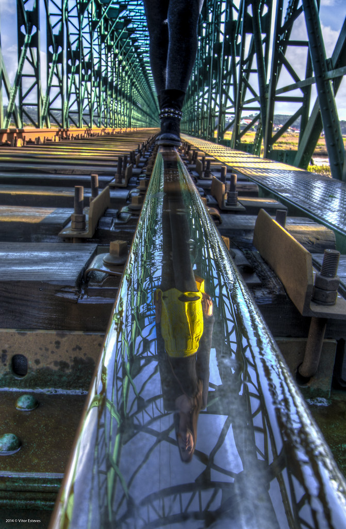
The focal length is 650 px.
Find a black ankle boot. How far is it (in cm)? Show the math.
Location: (170, 117)
Endpoints: (168, 145), (173, 89)
Span in the image = √((173 - 168)² + (145 - 89)²) = 56 px
True span ≈ 21.0 cm
Depth = focal length × true span / span in the image = 650 × 21.0 / 56 = 243.8 cm
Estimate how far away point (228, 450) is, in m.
0.60
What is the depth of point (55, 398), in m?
1.13
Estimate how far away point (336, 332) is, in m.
1.15
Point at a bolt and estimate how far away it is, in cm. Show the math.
Location: (327, 279)
Endpoints: (323, 304), (332, 249)
Span in the image = √((332 - 323)² + (304 - 249)²) = 56 px
True span ≈ 9.0 cm
Depth = focal length × true span / span in the image = 650 × 9.0 / 56 = 104.5 cm
